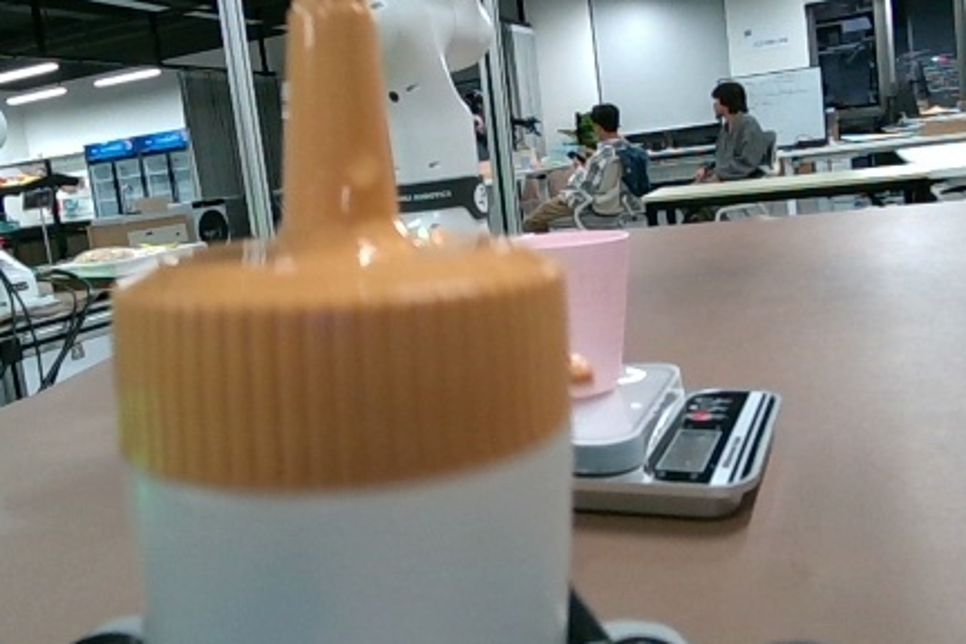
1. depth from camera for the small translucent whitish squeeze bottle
8.1 cm
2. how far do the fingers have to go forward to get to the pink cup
27.9 cm
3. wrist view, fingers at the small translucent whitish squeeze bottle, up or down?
Up
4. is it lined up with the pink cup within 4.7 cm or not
No
